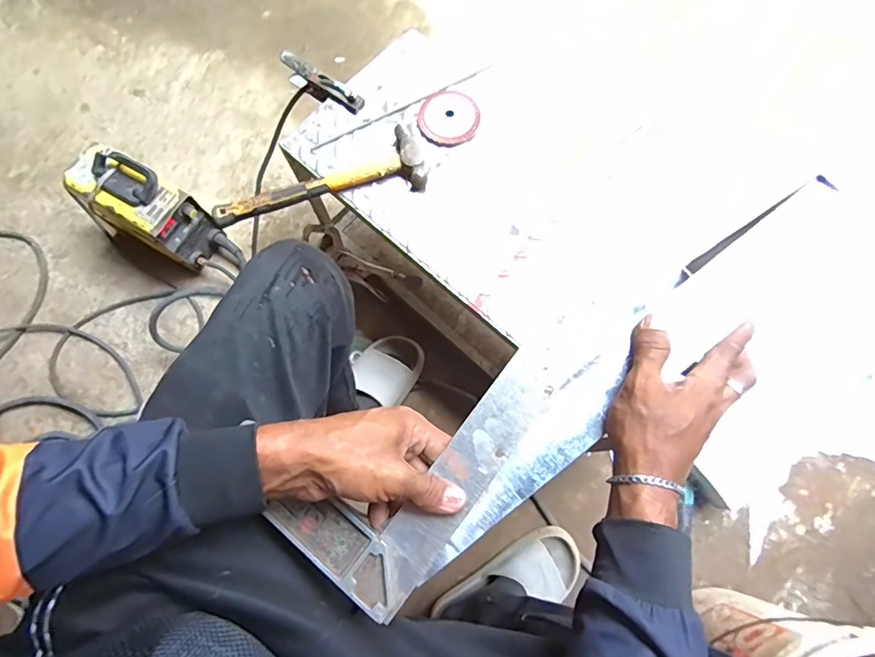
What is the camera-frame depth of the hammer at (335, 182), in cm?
69.1
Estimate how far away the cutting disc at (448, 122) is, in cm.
72.7
